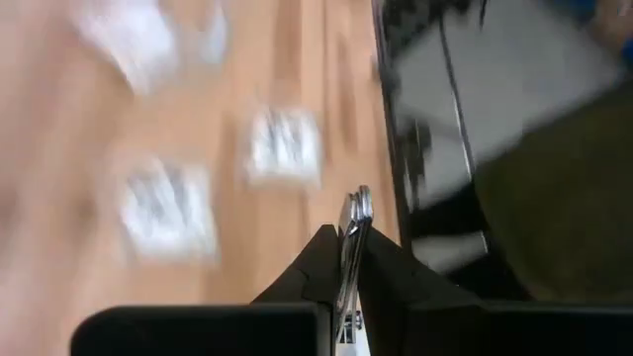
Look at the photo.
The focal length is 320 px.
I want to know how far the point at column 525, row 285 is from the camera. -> Approximately 520 millimetres.
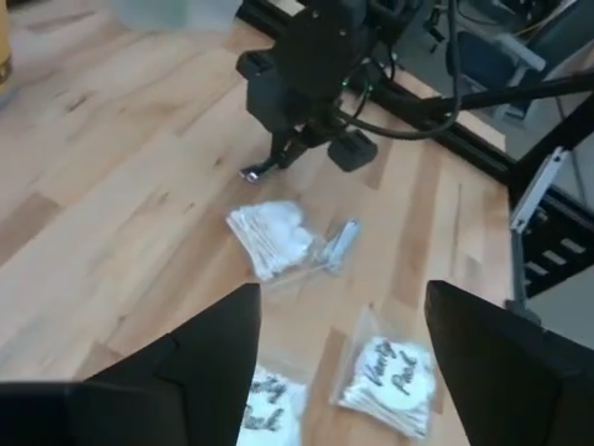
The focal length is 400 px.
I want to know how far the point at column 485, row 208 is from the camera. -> Approximately 633 millimetres.
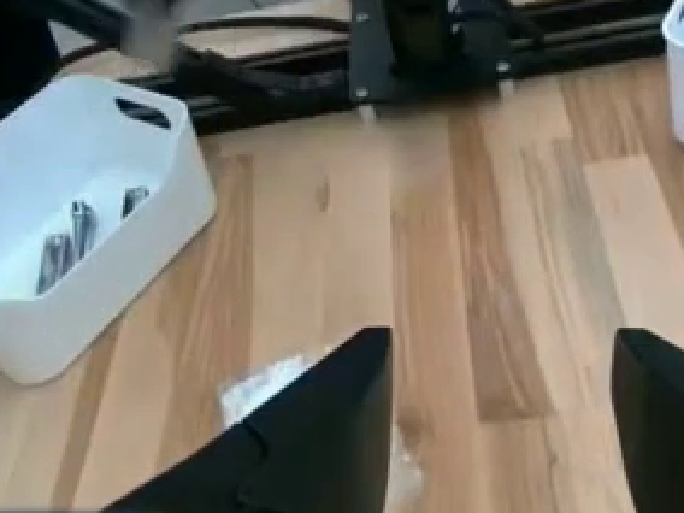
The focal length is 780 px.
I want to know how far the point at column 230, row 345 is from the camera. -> Approximately 482 millimetres.
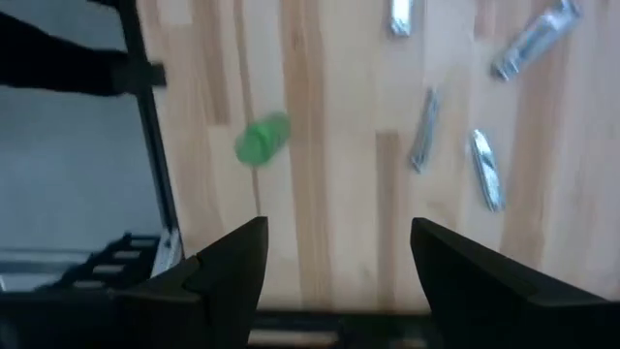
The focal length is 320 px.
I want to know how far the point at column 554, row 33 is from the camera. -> Approximately 271 millimetres.
